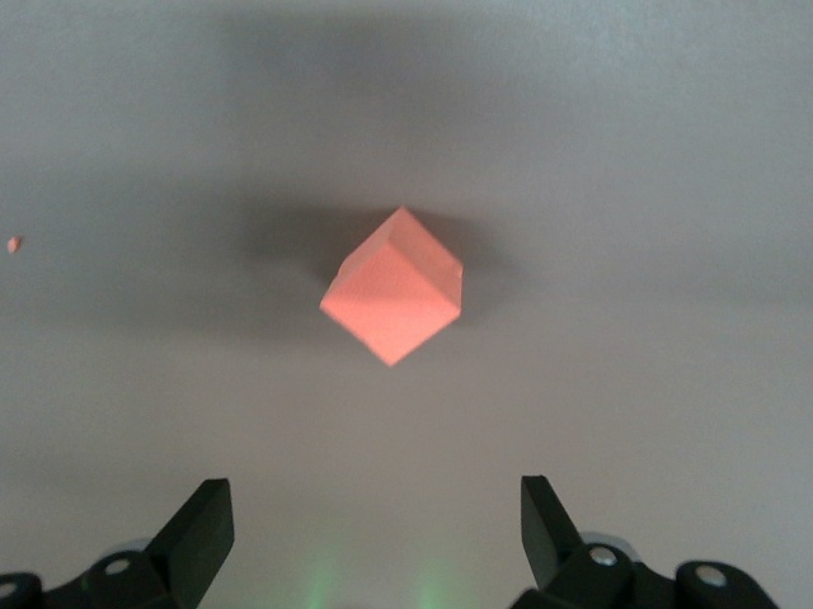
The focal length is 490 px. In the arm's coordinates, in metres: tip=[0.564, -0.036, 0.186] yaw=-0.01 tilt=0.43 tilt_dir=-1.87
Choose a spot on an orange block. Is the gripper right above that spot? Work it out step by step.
Orange block: pixel (393, 286)
Where the gripper would land: (418, 294)
Offset right in the picture ≈ -0.014 m
Offset up in the picture ≈ 0.005 m
Picture right, in the arm's axes = (cos(yaw), sin(yaw)) = (cos(-0.01), sin(-0.01)) = (1.000, -0.010)
Picture up, in the arm's axes = (-sin(yaw), cos(yaw)) = (0.010, 1.000)
Move = offset right · picture right + offset up · picture up = -0.014 · (1.000, -0.010) + 0.005 · (0.010, 1.000) = (-0.014, 0.005) m
Goal = tip + move = (0.564, -0.036) + (-0.014, 0.005) = (0.550, -0.031) m
Length of the move = √((-0.014)² + 0.005²) = 0.015 m
Lined up (within 0.02 m)? 0.015 < 0.02, so yes
